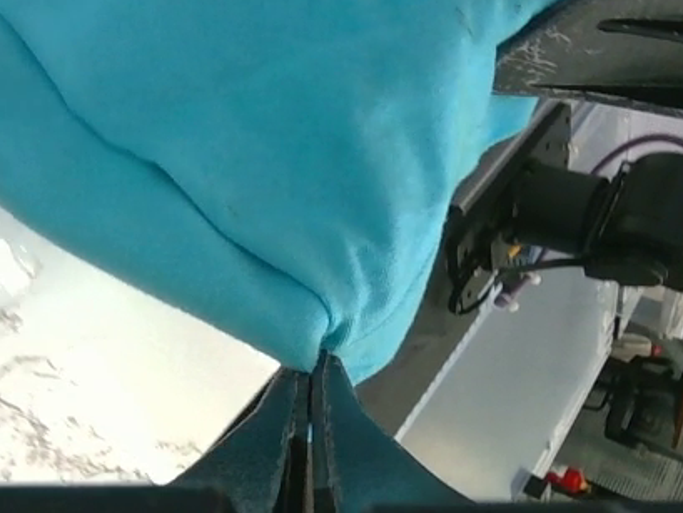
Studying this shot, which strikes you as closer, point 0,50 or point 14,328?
point 0,50

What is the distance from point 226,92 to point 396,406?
1.078 ft

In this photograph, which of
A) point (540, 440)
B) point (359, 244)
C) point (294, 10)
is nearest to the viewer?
point (359, 244)

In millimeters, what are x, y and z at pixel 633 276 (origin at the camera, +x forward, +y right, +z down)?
(446, 196, 14)

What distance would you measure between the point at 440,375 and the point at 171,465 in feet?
0.853

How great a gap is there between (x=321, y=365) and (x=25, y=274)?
0.403 feet

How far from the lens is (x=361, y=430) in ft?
0.319

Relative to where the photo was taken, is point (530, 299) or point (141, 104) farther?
point (530, 299)

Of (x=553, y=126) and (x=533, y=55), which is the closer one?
(x=533, y=55)

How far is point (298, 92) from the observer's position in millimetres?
159

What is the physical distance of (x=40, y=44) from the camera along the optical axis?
0.169 m

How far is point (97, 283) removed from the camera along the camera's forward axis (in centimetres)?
23.1

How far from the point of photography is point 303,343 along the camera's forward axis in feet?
0.445

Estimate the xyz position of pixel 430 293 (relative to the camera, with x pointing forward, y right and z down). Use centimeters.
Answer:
(44.2, 5.9, 2.5)

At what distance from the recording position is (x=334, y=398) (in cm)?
11.3

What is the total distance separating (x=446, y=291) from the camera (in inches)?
18.26

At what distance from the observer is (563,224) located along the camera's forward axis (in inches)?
18.77

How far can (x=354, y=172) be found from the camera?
5.93 inches

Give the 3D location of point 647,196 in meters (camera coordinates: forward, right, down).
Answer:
(0.439, 0.201, -0.039)

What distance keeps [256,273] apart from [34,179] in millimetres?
66

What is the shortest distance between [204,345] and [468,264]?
24.1cm

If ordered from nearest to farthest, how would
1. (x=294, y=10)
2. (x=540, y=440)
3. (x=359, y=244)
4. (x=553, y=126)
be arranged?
(x=359, y=244) < (x=294, y=10) < (x=553, y=126) < (x=540, y=440)

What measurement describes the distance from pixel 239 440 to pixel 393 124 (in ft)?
0.292
